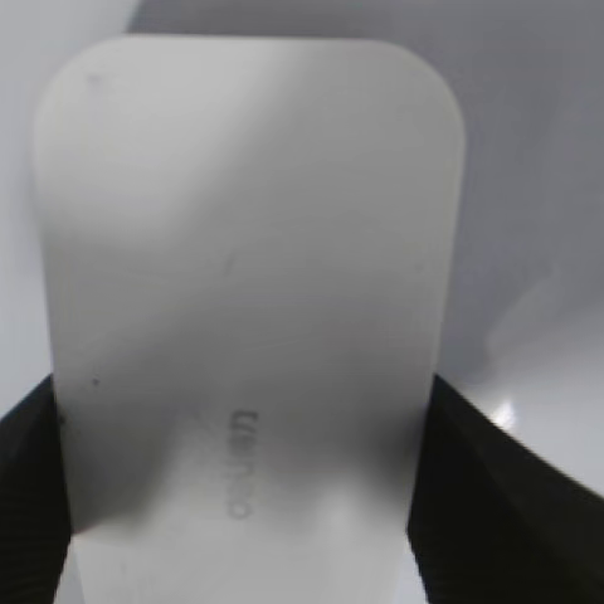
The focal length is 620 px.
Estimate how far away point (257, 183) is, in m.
0.090
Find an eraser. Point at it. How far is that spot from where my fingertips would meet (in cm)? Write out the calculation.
Where the fingertips would meet: pixel (238, 408), depth ≈ 12.1 cm
Eraser: pixel (248, 315), depth ≈ 9.7 cm
Ahead = object depth - fingertip depth = 9.7 - 12.1 = -2.4 cm
Right of the fingertips ≈ 0.2 cm
Down from the fingertips ≈ -2.0 cm
Total distance = √(ahead² + right² + down²) = √((-2.4)² + 0.2² + (-2.0)²) = 3.1 cm
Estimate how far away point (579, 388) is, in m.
0.150
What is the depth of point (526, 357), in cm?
14.9
